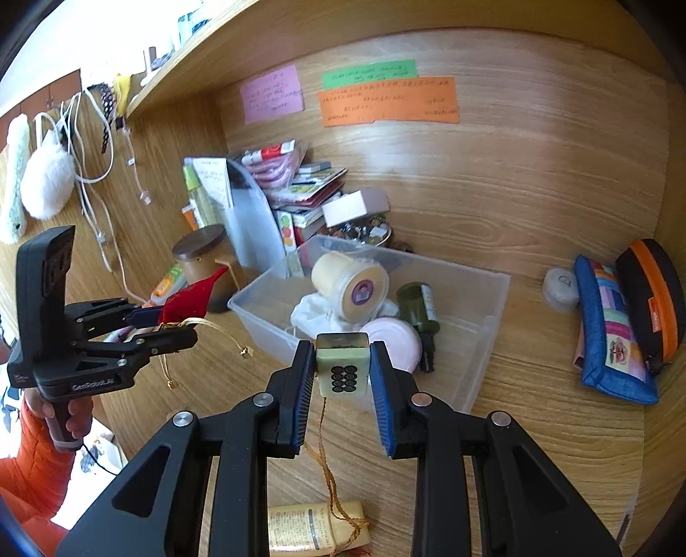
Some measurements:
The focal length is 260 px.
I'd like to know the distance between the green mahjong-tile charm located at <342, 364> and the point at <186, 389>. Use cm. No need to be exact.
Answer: 27
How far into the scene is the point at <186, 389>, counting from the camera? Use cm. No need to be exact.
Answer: 28
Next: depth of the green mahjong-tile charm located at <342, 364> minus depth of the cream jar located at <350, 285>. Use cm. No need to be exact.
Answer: -14
